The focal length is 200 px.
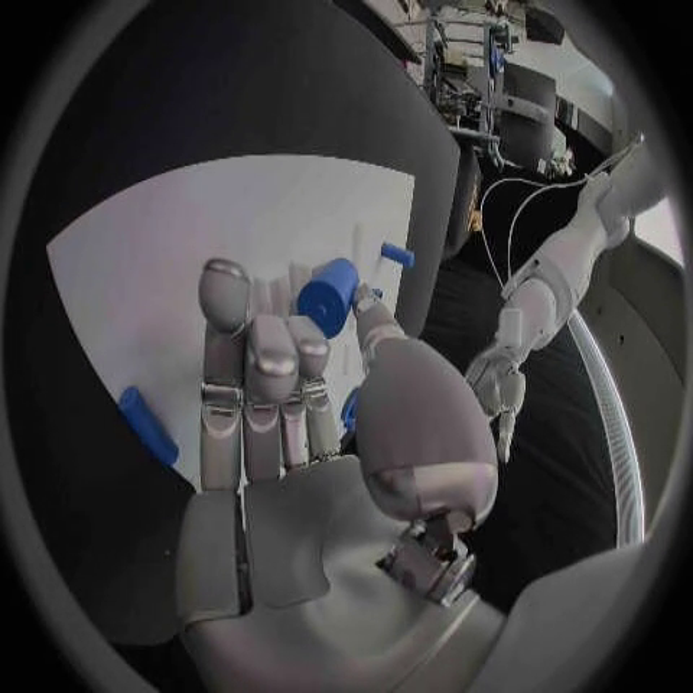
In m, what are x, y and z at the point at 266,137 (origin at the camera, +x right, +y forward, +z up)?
(-0.047, 0.089, 0.104)

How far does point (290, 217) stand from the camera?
126mm

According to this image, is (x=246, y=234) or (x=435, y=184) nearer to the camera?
(x=246, y=234)

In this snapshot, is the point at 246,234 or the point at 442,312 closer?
the point at 246,234

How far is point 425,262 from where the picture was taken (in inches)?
17.49

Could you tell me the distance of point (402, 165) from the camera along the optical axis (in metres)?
0.214

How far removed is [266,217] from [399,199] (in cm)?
20.2

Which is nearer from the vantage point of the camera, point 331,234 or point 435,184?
point 331,234

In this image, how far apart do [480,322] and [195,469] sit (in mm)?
1994

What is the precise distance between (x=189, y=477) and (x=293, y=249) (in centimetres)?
18.0

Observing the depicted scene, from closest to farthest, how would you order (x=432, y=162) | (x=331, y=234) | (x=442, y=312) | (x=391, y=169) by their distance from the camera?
1. (x=331, y=234)
2. (x=391, y=169)
3. (x=432, y=162)
4. (x=442, y=312)

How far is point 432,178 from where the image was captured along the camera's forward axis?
0.310 metres

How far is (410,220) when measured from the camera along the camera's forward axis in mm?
292

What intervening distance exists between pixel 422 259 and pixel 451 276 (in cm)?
214.1

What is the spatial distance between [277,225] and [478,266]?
3245mm

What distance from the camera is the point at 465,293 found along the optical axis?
187.1 centimetres

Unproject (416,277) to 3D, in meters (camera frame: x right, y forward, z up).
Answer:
(0.177, 0.427, 0.130)

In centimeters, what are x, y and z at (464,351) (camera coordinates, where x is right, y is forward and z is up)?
(90.3, 126.1, -2.9)

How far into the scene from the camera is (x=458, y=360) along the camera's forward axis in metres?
1.205

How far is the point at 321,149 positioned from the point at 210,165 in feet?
0.284

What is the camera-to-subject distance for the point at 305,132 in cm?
10.6

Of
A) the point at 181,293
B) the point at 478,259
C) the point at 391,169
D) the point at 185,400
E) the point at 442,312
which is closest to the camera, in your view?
the point at 181,293

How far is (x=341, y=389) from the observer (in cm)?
30.0
